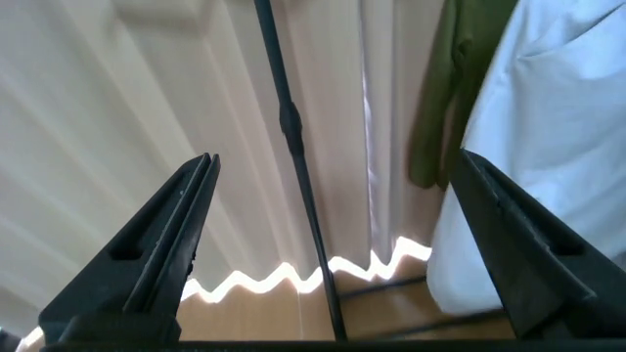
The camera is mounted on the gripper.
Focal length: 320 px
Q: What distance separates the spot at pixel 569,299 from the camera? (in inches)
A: It's 4 in away.
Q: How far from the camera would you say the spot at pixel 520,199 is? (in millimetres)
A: 120 mm from the camera.
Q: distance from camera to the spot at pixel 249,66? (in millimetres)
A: Maybe 612 mm.
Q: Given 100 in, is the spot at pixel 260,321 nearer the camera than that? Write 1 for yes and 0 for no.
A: 1
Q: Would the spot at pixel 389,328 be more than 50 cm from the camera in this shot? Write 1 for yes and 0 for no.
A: 1
